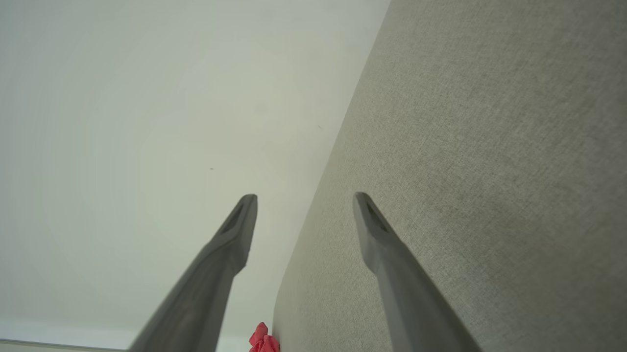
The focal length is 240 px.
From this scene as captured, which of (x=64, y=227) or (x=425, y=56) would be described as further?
(x=64, y=227)

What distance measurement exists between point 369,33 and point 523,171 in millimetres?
496

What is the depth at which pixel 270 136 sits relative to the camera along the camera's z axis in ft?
2.013

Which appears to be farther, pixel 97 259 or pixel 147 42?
pixel 97 259

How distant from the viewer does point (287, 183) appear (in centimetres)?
69.9

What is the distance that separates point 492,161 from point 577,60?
2.38 inches

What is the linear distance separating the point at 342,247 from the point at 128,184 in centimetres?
67.2

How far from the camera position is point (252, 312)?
1097 millimetres

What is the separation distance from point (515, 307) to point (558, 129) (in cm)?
9.3

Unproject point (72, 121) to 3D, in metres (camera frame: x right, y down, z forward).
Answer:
(-0.585, -0.176, 0.553)

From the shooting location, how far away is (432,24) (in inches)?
8.47

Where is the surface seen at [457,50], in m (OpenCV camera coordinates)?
(0.109, -0.111, 0.180)

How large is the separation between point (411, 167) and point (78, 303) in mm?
1402

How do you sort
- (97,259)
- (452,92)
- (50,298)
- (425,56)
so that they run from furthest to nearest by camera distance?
(50,298)
(97,259)
(425,56)
(452,92)

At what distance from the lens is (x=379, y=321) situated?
0.213 m

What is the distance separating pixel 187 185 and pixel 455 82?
27.16 inches

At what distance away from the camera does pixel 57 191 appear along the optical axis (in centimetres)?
65.5

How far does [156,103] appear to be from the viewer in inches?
21.58

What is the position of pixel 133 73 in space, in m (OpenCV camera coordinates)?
(-0.395, -0.265, 0.507)

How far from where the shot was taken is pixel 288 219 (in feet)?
2.561

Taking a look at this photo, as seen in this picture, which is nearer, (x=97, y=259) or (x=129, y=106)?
(x=129, y=106)

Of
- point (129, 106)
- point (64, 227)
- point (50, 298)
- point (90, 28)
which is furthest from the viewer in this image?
point (50, 298)

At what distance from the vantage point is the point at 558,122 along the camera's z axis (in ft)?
0.373
